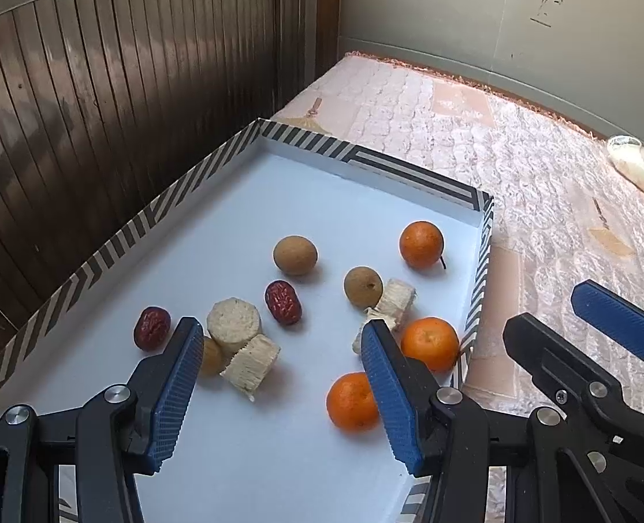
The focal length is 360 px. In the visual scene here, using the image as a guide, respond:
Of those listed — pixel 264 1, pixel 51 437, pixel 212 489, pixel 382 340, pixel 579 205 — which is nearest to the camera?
pixel 51 437

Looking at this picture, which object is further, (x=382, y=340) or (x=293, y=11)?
(x=293, y=11)

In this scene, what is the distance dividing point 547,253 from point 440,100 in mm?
308

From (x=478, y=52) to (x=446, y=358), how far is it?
0.761 metres

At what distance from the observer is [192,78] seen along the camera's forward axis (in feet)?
1.294

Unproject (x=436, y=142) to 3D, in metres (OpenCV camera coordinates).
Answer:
(0.137, -0.136, 0.385)

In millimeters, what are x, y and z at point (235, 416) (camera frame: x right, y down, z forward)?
(-44, 84, 174)

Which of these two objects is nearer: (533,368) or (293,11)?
(533,368)

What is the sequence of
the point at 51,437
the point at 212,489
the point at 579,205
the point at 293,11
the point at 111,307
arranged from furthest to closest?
the point at 293,11
the point at 579,205
the point at 111,307
the point at 212,489
the point at 51,437

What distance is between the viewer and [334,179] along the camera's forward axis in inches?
12.37

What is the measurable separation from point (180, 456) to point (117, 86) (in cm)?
33.4

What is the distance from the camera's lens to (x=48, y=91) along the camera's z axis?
0.207 meters

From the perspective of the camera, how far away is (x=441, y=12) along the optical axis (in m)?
0.616

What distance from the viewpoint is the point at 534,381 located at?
0.105 m

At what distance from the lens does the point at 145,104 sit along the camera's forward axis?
1.098 ft

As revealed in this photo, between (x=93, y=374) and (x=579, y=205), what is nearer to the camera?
(x=93, y=374)

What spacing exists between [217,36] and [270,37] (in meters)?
0.174

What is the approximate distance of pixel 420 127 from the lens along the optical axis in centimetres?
41.0

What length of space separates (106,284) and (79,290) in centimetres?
2.3

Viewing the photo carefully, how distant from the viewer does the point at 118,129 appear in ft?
1.013

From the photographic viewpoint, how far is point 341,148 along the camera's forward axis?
29.8cm

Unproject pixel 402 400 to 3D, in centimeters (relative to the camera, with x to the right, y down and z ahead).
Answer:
(2.1, 3.5, 8.3)

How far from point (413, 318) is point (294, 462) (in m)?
0.117
